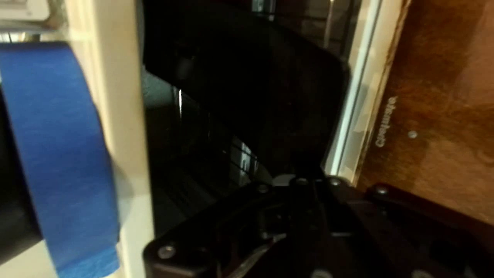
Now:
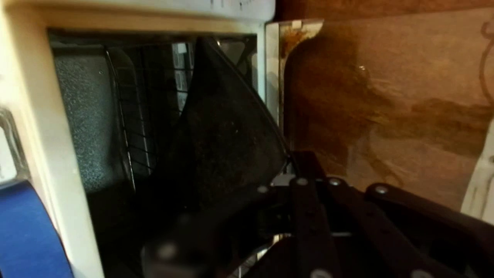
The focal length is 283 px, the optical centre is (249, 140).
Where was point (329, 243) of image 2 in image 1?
on the gripper
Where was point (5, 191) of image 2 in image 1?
[35, 43]
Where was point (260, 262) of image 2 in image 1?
on the gripper
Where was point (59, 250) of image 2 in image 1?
[97, 133]
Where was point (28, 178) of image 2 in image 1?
[66, 32]
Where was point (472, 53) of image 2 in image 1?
out of view
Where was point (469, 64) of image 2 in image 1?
out of view
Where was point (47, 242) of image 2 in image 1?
[82, 117]
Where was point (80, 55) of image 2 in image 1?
out of view
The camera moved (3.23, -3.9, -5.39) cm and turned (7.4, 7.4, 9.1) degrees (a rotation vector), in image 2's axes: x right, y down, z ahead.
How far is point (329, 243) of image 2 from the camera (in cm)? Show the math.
Same point in image 1: it moves with the camera, so can't triangulate
Depth ≈ 8.2 cm
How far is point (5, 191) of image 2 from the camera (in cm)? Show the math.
Same point in image 1: (35, 43)
Lens distortion: small
With the camera's turn undone = (35, 43) rotated by (-7.4, -7.4, -9.1) degrees = (-33, 114)
Shift in y = 114 − 191 = -77 px
Pixels from centre = 114 − 140 = -26 px
Depth = (focal length × move down − pixels from centre × move ahead) / shift = (283 × (-3.9) − (-26) × (-5.39)) / (-77) = (-1103.7 − 140.14) / (-77) = -1243.84 / (-77) = 16.2 cm
